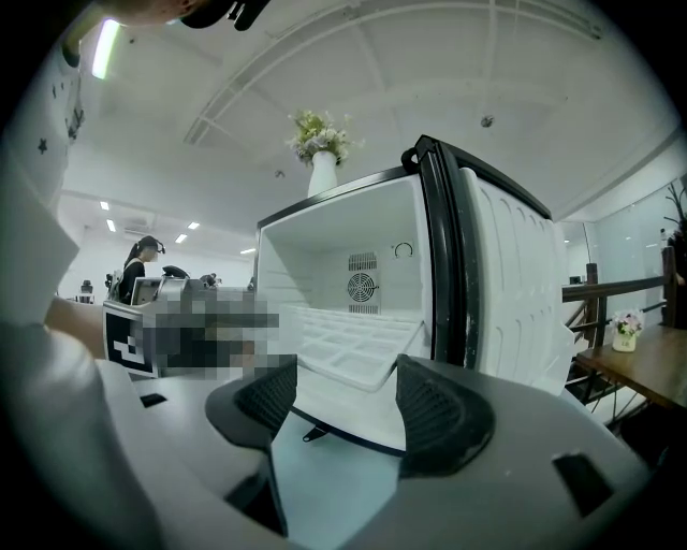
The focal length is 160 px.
[request] Is distance camera to the spot at <395, 280> smaller than 23 centimeters? Write 1 for yes and 0 for no.
[reply] 0
[request] What's the camera depth reading for the spot at <374, 265>, in centimeters?
[reply] Maybe 43.8 centimeters.
[request] Work out how far the spot at <370, 254> is from the camera's viewpoint. I need it in centimeters.
[reply] The camera is 44.6 centimeters from the spot at <370, 254>.
[request] How far is the spot at <243, 217> from me, looking through this camera, in centimeters?
[reply] That's 301.3 centimeters.
